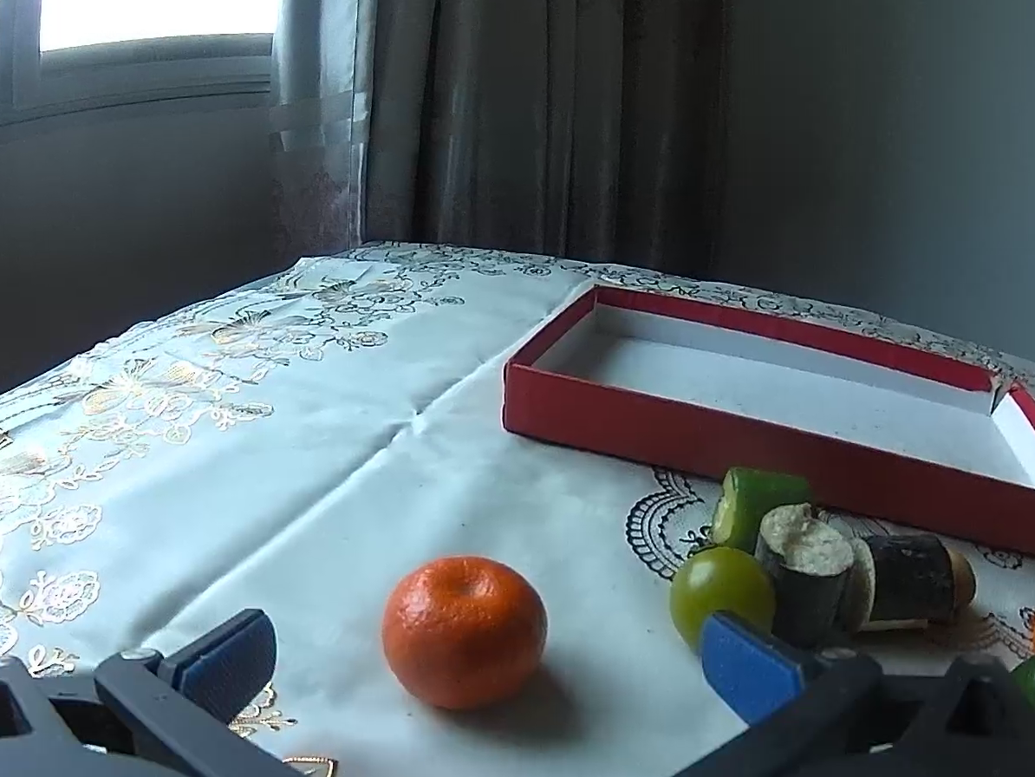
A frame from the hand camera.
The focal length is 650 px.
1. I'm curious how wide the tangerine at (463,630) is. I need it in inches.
1.7 in, roughly.
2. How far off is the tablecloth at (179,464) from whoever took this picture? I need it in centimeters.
27.5 cm from the camera.
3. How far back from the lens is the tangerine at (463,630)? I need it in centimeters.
Its depth is about 15.9 cm.
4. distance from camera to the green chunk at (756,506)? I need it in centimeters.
Maybe 22.1 cm.
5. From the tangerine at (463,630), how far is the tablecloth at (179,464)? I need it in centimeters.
About 18.4 cm apart.
